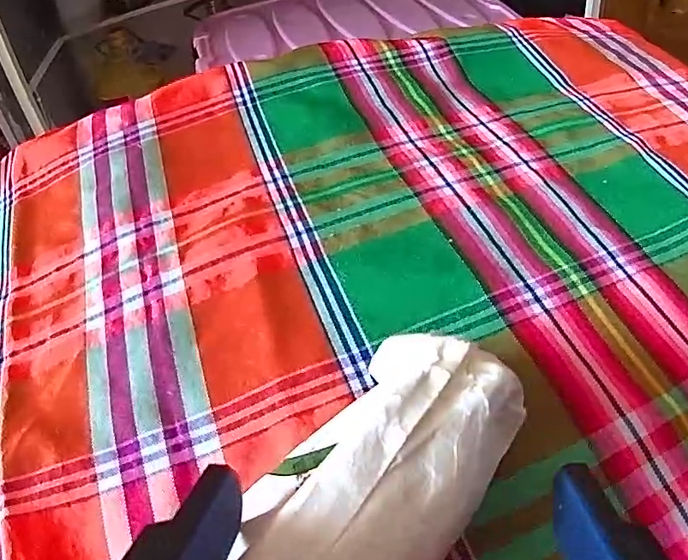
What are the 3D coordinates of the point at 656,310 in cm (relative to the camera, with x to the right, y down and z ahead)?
(10.4, 0.8, 15.4)

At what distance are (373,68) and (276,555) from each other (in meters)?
0.238

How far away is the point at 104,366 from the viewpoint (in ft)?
0.550

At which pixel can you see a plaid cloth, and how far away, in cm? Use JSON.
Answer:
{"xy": [248, 222], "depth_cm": 20.2}

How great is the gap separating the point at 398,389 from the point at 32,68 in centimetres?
90.6

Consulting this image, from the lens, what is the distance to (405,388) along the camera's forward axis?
0.355ft

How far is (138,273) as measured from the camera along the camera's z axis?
193 mm

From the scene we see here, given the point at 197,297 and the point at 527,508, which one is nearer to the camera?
the point at 527,508

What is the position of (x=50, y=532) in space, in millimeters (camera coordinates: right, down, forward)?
(-91, 73, 128)

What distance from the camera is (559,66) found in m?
0.261

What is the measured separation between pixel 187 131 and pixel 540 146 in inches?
6.49

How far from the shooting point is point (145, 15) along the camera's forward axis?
952 mm

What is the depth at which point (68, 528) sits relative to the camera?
129 mm

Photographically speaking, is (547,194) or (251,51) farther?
(251,51)

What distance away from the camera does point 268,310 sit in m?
0.175

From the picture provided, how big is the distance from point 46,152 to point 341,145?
6.13 inches

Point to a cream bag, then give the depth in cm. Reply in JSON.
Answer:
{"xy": [375, 514], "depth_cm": 9.4}

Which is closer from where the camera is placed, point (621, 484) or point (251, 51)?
point (621, 484)

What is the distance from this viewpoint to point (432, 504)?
0.096 metres

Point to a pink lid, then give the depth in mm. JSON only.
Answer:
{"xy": [340, 13], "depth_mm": 846}
